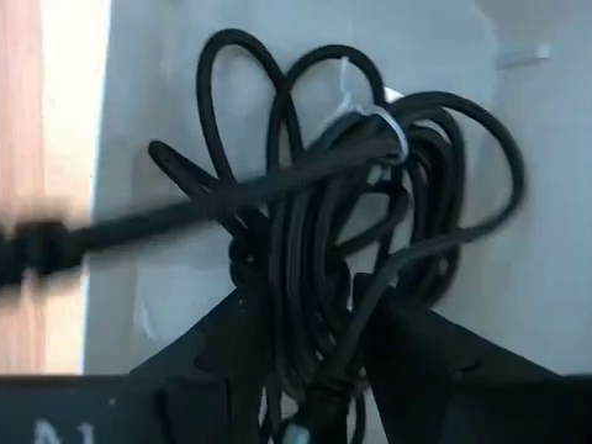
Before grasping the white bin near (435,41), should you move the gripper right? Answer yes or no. Yes.
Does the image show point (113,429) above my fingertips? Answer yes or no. No.
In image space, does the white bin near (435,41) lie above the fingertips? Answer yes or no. Yes.
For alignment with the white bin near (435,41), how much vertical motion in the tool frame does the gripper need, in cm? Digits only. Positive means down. -7.0
